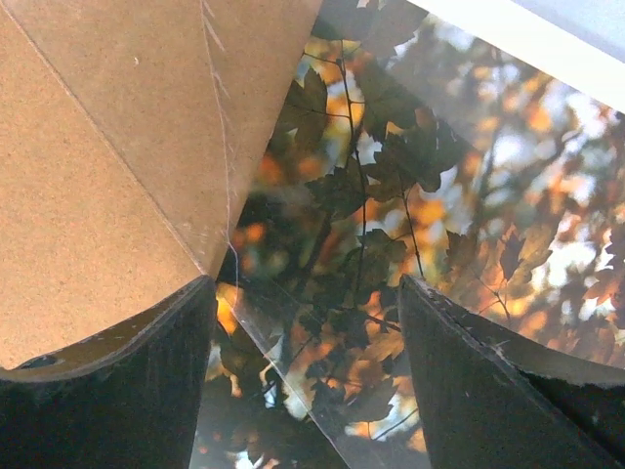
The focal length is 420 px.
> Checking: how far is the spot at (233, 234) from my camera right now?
0.150 m
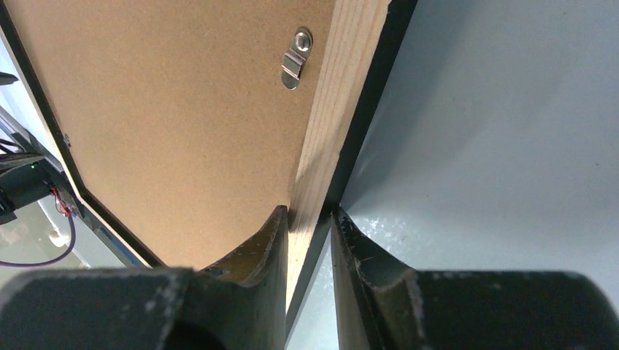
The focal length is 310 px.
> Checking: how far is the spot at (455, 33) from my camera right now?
0.089 m
